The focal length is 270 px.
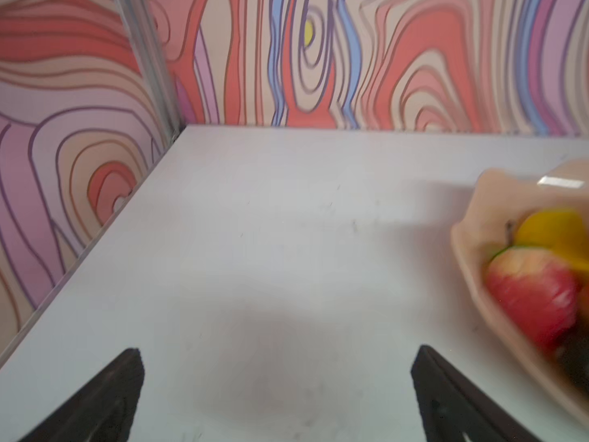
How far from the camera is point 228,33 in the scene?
0.425m

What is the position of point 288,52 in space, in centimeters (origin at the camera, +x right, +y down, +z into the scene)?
(-1.1, -25.6, 43.4)

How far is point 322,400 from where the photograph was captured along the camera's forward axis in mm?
213

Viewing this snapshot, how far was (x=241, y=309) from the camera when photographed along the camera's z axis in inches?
10.23

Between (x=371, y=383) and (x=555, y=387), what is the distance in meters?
0.105

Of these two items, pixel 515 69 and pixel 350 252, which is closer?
pixel 350 252

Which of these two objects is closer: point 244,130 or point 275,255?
point 275,255

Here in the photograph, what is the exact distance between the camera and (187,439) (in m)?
0.196

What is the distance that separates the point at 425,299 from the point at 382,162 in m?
0.203

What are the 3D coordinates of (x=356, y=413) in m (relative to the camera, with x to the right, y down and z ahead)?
(0.044, 0.131, 0.208)

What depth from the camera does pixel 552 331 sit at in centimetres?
20.5

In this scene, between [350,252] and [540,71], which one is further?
[540,71]

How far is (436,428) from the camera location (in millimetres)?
88

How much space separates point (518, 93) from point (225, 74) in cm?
46.5

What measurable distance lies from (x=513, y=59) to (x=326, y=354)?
0.463m

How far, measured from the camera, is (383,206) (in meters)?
0.344

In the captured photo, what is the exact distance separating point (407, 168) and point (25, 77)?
47.7 cm

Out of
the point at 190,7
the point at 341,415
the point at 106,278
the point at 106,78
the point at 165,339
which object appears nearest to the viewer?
the point at 341,415

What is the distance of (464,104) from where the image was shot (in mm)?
453

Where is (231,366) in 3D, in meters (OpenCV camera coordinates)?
(-0.053, 0.113, 0.228)

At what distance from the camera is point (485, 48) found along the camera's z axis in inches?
15.86

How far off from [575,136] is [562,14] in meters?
0.183

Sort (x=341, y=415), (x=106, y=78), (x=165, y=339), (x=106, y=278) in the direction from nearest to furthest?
(x=341, y=415)
(x=165, y=339)
(x=106, y=278)
(x=106, y=78)
